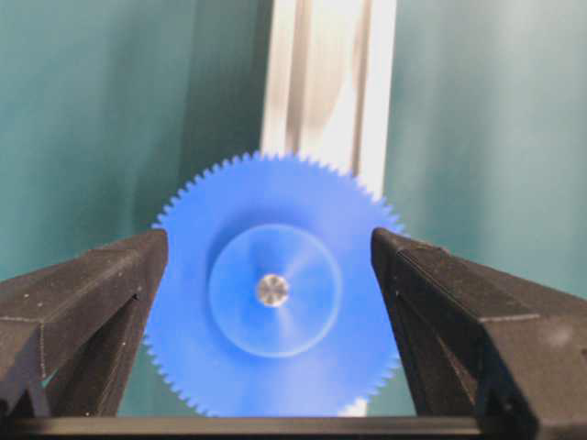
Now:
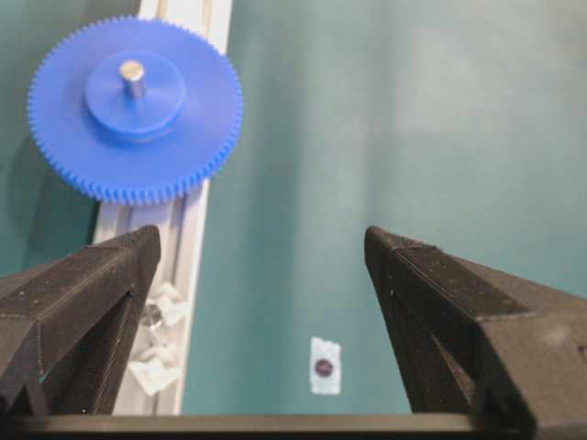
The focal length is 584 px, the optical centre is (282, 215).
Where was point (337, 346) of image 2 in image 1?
out of view
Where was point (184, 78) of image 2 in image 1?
[336, 259]
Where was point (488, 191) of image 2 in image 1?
out of view
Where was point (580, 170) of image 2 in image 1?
out of view
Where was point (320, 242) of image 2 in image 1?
hidden
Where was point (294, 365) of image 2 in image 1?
out of view
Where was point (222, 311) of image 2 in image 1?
out of view
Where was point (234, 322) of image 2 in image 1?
out of view
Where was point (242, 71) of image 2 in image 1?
[398, 151]
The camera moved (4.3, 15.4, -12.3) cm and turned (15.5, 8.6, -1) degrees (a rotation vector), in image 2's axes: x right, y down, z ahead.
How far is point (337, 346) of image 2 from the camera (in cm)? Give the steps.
Match in image 1: out of view, so can't triangulate
Depth by eye ≈ 34.2 cm
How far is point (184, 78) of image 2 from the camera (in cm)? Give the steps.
Match in image 1: (336, 259)
Lens distortion: small
Without the rotation = (336, 259) rotated by (-15.5, -8.6, 1) degrees = (246, 426)
Disparity in y = 426 − 78 = 348 px
Pixels from centre = 426 − 215 = 211 px
Depth = (focal length × move down − pixels from centre × move ahead) ÷ disparity = (584 × 15.4 − 211 × (-12.3)) ÷ 348 = (8993.6 − (-2595.3)) ÷ 348 = 11588.9 ÷ 348 = 33.3 cm
